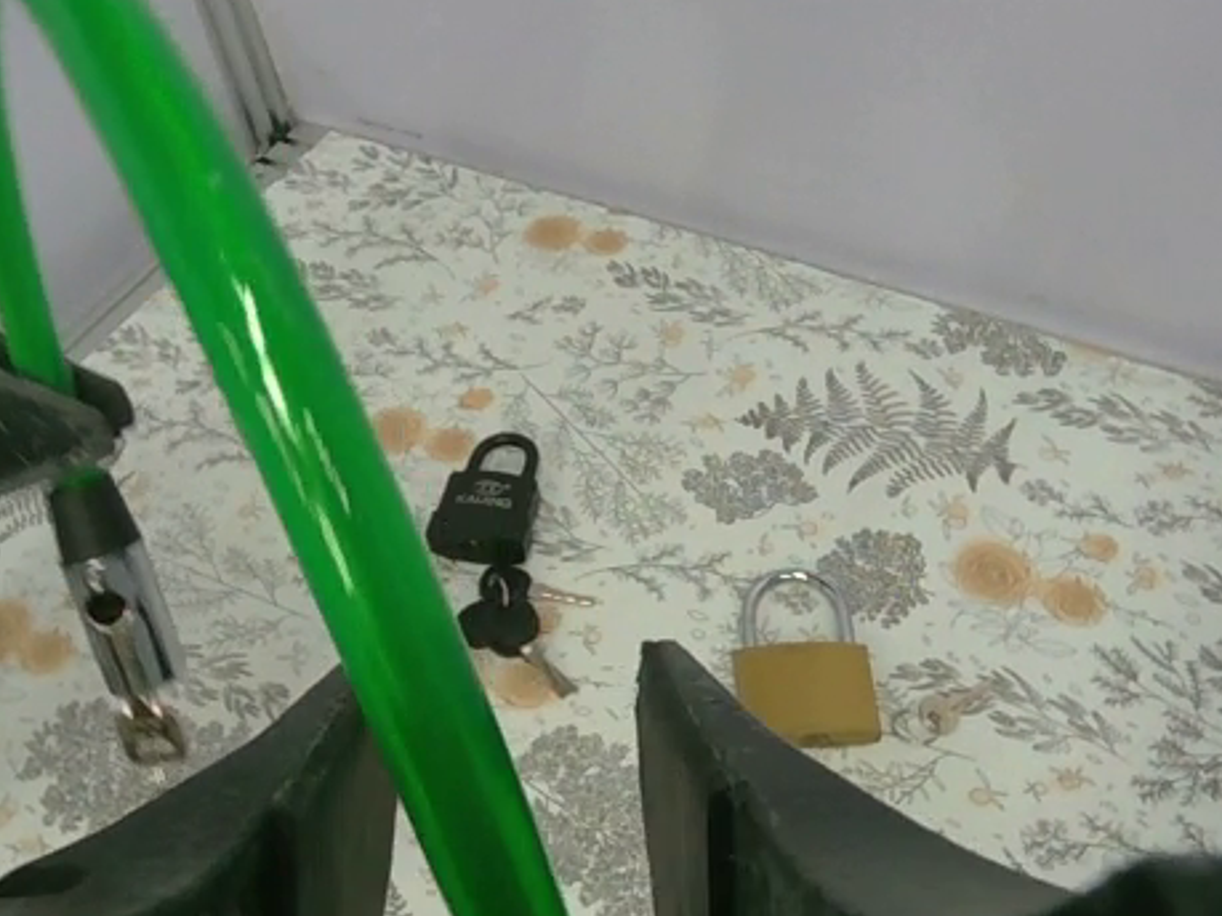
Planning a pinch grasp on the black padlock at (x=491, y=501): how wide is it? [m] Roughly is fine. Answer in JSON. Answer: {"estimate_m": 0.06}
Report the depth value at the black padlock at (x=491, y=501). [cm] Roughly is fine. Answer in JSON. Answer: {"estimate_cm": 65}
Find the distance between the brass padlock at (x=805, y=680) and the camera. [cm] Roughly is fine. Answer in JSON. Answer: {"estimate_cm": 56}
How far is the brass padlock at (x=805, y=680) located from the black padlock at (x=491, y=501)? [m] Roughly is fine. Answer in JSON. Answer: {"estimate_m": 0.20}
